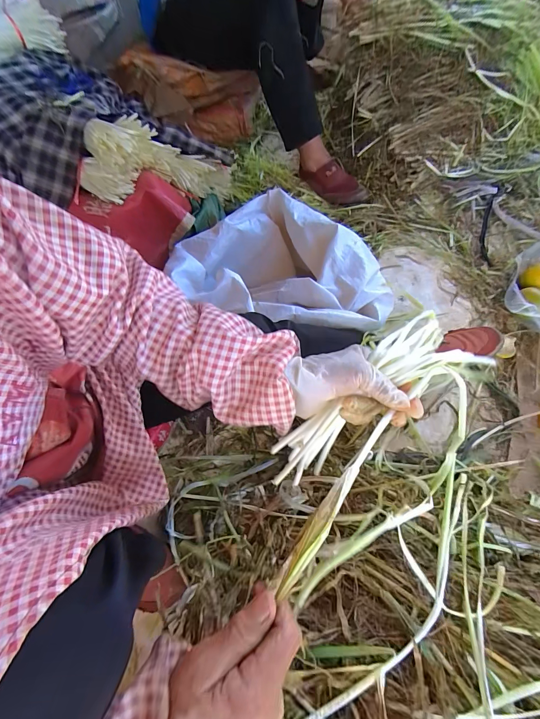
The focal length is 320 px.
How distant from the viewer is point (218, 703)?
19.0 cm

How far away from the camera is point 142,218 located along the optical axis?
2.229 ft

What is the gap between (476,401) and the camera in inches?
27.17

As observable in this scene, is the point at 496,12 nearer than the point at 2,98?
No

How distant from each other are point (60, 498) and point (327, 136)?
3.973 ft

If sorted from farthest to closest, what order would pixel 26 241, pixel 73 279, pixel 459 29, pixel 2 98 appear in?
pixel 459 29
pixel 2 98
pixel 73 279
pixel 26 241

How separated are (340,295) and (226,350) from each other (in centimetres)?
40.7

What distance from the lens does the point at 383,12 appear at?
793 mm

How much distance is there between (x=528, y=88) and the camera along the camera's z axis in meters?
0.874

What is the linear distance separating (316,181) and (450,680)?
1.050 metres

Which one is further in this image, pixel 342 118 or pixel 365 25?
pixel 342 118

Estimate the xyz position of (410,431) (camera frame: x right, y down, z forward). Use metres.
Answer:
(0.277, 0.142, 0.635)

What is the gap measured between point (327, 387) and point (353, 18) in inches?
40.15

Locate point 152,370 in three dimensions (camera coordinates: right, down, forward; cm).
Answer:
(-11.2, 1.0, 30.8)

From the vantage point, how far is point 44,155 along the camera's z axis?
612 millimetres

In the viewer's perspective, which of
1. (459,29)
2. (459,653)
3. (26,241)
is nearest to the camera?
(26,241)

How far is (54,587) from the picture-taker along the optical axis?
0.191 meters

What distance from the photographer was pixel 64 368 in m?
0.378

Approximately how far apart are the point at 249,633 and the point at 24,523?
0.189m

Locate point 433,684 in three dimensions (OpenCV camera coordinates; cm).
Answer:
(16.7, 33.2, 32.8)

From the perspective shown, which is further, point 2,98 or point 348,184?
point 348,184

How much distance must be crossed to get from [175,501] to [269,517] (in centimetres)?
20.6

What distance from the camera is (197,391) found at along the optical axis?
0.302 meters
